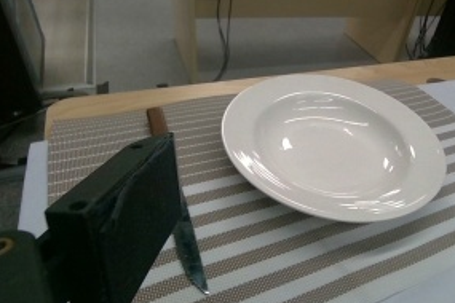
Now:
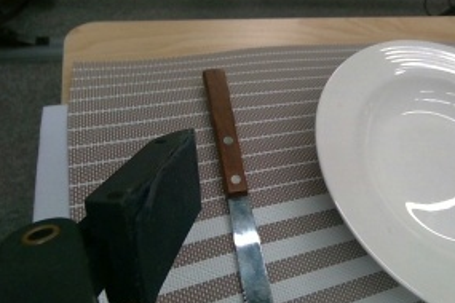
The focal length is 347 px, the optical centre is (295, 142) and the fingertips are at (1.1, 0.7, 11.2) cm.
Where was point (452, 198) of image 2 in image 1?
[339, 168]
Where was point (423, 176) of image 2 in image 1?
[316, 157]
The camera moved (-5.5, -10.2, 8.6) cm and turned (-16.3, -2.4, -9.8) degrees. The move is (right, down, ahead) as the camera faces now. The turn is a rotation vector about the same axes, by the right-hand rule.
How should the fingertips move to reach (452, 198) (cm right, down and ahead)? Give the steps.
Match in image 1: (339, 168)
Lens distortion: small
Without the rotation = (339, 168) rotated by (16.3, 2.4, 9.8) degrees = (358, 77)
Parallax in y = 77 - 198 = -121 px
Pixels from centre = 77 - 142 = -65 px
Depth = (focal length × move down - pixels from centre × move ahead) / parallax = (347 × (-10.2) - (-65) × 8.6) / (-121) = (-3539.4 - (-559)) / (-121) = -2980.4 / (-121) = 24.6 cm
Right of the camera = (x - centre x) × depth / focal length = (452 - 295) × 24.6 / 347 = 11.1 cm
Down from the camera = (y - centre y) × depth / focal length = (198 - 142) × 24.6 / 347 = 4.0 cm
Offset = (right, down, depth) - fingertips = (11.1, 4.0, 24.6) - (1.1, 0.7, 11.2) = (10.0, 3.3, 13.4) cm
Is that point where the fingertips would close? no
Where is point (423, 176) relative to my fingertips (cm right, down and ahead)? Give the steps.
Match in image 1: (316, 157)
Lens distortion: small
Without the rotation = (316, 157) rotated by (16.3, 2.4, 9.8) degrees = (337, 62)
Parallax in y = 62 - 176 = -114 px
Pixels from centre = 62 - 142 = -80 px
Depth = (focal length × move down - pixels from centre × move ahead) / parallax = (347 × (-10.2) - (-80) × 8.6) / (-114) = (-3539.4 - (-688)) / (-114) = -2851.4 / (-114) = 25.0 cm
Right of the camera = (x - centre x) × depth / focal length = (423 - 295) × 25.0 / 347 = 9.2 cm
Down from the camera = (y - centre y) × depth / focal length = (176 - 142) × 25.0 / 347 = 2.4 cm
Offset = (right, down, depth) - fingertips = (9.2, 2.4, 25.0) - (1.1, 0.7, 11.2) = (8.1, 1.7, 13.8) cm
Is that point where the fingertips would close? no
